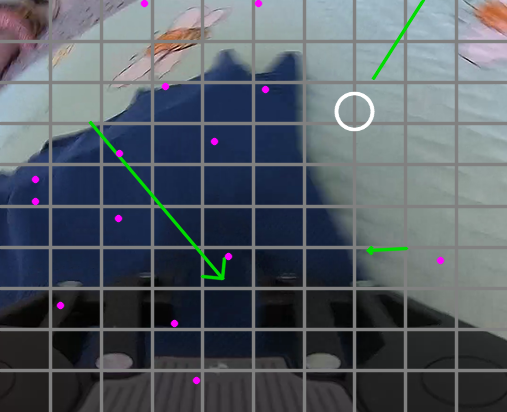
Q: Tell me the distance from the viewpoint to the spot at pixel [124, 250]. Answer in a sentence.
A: The distance between the lens and the spot at pixel [124, 250] is 173 millimetres.
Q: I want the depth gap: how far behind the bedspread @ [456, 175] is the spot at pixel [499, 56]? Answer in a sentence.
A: Along the optical axis, the spot at pixel [499, 56] is offset behind the bedspread @ [456, 175] by 27 millimetres.
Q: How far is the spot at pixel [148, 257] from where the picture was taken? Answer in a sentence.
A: The distance from the camera to the spot at pixel [148, 257] is 166 millimetres.
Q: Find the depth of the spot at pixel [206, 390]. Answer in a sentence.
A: The camera depth at the spot at pixel [206, 390] is 54 millimetres.
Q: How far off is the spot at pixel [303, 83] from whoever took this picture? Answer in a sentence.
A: The spot at pixel [303, 83] sits 251 millimetres from the camera.
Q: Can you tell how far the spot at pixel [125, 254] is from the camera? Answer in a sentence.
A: Along the camera's viewing axis, the spot at pixel [125, 254] is 172 millimetres out.
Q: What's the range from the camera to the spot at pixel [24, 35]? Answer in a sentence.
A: The spot at pixel [24, 35] appears at a camera distance of 1002 millimetres.
